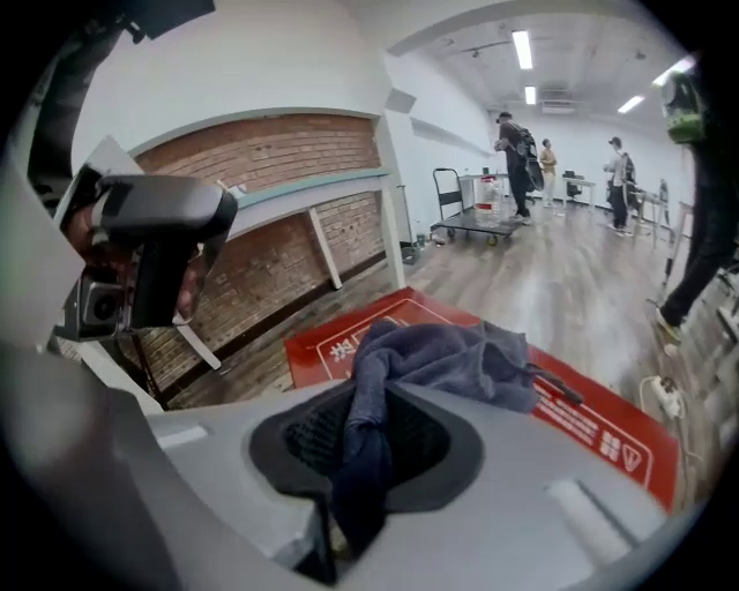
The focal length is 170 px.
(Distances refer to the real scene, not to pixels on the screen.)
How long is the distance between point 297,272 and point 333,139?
3.849 feet

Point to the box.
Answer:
(599, 427)

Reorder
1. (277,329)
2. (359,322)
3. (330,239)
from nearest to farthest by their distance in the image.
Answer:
(359,322) → (277,329) → (330,239)

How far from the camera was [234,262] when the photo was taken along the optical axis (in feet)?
3.18

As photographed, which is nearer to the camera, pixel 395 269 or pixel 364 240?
pixel 395 269

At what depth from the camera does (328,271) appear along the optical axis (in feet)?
4.71

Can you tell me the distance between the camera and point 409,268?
1.55 metres

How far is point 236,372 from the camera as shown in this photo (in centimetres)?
90.1

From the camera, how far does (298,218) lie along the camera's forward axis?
1.19 m

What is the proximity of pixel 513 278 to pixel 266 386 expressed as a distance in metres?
1.71

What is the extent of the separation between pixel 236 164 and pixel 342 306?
1.23 metres

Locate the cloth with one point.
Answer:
(439, 353)

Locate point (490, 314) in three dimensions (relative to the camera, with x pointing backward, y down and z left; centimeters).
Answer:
(-85.0, 11.4, -66.2)

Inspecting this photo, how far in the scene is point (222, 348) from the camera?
0.99 metres

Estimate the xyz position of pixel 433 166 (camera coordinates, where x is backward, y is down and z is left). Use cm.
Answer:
(-212.0, -184.9, -91.7)

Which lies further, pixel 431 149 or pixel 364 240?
pixel 431 149

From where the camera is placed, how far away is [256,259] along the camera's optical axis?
106.1 cm

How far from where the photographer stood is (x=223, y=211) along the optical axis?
0.209ft

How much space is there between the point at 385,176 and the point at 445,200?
1665 mm
